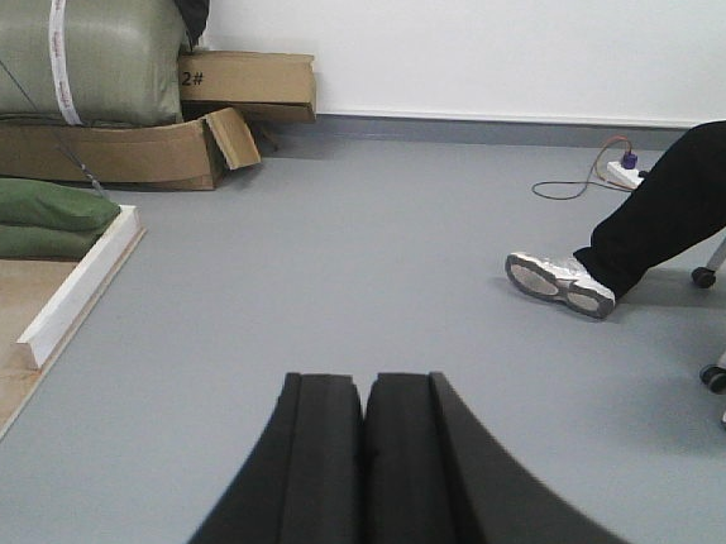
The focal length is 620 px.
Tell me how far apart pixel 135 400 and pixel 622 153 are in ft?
6.962

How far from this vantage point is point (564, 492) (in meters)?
1.193

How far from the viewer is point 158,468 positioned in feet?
3.995

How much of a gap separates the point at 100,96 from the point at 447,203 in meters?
1.189

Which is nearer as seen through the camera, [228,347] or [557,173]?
[228,347]

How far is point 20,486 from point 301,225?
110.4cm

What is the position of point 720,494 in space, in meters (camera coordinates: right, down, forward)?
(0.671, 0.417, 1.202)

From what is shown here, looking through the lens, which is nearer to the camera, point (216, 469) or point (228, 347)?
point (216, 469)

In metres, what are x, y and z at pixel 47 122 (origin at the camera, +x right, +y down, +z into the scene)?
(-1.033, -0.492, 2.062)

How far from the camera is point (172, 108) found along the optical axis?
207.5cm

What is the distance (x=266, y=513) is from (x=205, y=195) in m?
2.204

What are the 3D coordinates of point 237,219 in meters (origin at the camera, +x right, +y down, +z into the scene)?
(-0.413, -0.173, 2.060)

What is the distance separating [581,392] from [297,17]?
5.823 feet

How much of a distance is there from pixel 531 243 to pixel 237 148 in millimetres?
1073

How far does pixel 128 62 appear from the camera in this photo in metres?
1.997

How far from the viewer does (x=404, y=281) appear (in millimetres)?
1777

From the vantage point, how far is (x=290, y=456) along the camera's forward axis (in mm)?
106

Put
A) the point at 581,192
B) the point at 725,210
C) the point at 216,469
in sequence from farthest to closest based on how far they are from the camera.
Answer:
the point at 581,192, the point at 725,210, the point at 216,469

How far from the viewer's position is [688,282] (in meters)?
1.806

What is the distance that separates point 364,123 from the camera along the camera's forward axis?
2.651 meters

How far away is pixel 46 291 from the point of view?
1.668 metres

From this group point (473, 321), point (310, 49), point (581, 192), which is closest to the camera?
point (473, 321)

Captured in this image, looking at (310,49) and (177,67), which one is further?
(310,49)
